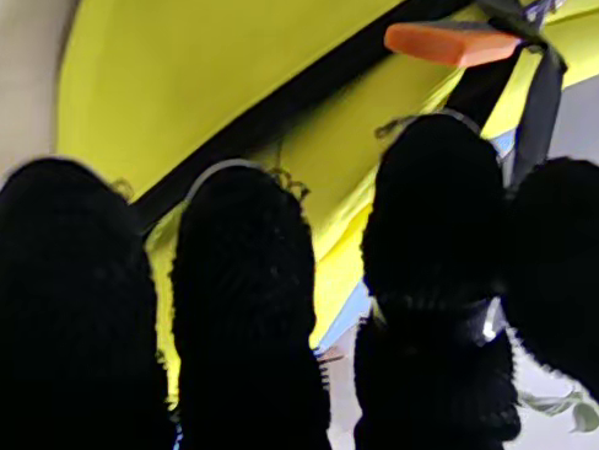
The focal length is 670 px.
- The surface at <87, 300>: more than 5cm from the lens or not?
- yes
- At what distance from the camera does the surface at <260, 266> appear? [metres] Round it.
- The estimated depth of the surface at <260, 266> from the camera is 0.09m.
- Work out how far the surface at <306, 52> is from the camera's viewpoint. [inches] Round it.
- In camera coordinates, the surface at <306, 52> has a depth of 6in.
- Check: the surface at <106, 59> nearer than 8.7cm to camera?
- no
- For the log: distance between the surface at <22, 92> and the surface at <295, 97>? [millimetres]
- The surface at <295, 97> lies at a distance from the surface at <22, 92> of about 70mm.
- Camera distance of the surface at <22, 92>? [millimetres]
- From where the picture was taken, the surface at <22, 92> is about 170mm away.
